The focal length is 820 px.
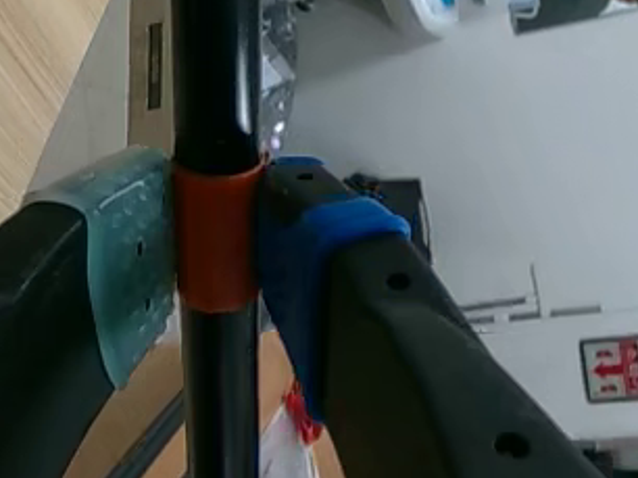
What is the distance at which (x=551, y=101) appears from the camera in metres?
2.216

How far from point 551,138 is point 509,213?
23.4 cm

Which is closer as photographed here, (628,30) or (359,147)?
(628,30)

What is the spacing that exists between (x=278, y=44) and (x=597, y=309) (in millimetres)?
1114

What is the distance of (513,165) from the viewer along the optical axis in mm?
2262

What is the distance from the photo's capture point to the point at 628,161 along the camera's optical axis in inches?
85.93

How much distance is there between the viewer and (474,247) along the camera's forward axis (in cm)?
230.2

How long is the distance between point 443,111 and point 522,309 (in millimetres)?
587

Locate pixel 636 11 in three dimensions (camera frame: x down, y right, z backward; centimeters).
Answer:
(-60.1, 84.0, -212.6)

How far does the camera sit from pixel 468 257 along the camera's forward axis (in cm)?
230.6

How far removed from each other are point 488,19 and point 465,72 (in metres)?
0.156

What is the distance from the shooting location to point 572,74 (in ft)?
7.195

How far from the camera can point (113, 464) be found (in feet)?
1.697

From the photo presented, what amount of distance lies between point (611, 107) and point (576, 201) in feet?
0.878

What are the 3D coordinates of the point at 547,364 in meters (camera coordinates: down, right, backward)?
(0.335, 0.618, -2.274)

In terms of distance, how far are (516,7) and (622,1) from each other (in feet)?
0.900

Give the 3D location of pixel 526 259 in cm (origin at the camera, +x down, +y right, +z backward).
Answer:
(5.3, 56.7, -227.0)

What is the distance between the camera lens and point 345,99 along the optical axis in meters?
2.357

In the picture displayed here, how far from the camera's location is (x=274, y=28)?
2.157 m
